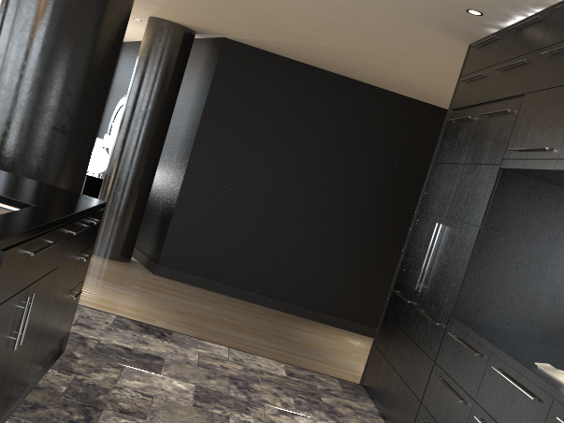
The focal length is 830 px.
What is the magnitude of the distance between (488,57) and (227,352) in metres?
2.56

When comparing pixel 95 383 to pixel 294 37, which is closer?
pixel 95 383

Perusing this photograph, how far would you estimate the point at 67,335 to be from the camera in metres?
4.41

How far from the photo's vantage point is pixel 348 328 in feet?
31.0

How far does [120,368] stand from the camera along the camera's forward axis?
4.45 metres

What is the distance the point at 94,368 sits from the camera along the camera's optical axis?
4311 millimetres

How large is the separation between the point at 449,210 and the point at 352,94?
4.48 meters

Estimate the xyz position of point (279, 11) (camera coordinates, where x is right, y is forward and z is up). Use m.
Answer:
(-0.02, 6.84, 1.61)

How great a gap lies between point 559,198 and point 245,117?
5.30m

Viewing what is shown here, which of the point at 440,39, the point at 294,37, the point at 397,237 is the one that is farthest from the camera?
the point at 397,237

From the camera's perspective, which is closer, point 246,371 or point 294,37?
point 246,371

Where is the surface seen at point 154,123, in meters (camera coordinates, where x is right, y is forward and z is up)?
(-1.42, 9.34, 0.98)

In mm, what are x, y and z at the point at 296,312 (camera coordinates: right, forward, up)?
(172, 9397, -1153)

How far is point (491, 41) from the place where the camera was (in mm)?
5272

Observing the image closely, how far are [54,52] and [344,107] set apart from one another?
14.8 feet

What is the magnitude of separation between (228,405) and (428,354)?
1.14 meters

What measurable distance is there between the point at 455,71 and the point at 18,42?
3591mm

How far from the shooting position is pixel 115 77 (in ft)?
42.4

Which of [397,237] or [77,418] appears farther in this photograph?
[397,237]

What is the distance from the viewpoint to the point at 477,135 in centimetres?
494

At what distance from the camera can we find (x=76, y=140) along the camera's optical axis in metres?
5.61

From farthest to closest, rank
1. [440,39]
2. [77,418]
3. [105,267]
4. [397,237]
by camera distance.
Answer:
[397,237]
[105,267]
[440,39]
[77,418]

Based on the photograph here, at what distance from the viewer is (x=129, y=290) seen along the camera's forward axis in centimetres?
791
